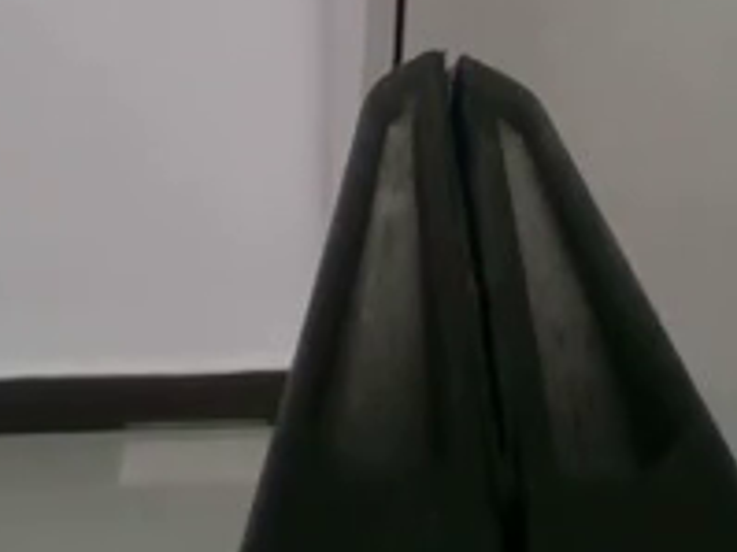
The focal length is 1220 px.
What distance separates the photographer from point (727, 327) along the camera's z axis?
1.478ft

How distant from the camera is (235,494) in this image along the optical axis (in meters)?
0.84

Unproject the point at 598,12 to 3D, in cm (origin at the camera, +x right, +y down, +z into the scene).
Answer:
(6.3, -7.3, 32.9)

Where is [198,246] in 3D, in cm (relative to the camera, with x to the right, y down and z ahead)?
(-10.9, -2.0, 75.0)

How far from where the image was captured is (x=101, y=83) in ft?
2.12

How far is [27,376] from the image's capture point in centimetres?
82.9

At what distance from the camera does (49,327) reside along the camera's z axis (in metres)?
0.80

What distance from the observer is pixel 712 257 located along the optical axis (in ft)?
1.37

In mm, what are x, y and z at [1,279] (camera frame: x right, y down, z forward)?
(-233, 1, 757)

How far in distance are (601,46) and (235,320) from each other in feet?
1.64

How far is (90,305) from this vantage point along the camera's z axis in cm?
78.4

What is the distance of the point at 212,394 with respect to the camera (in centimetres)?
85.1

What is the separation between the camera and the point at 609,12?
1.082 feet
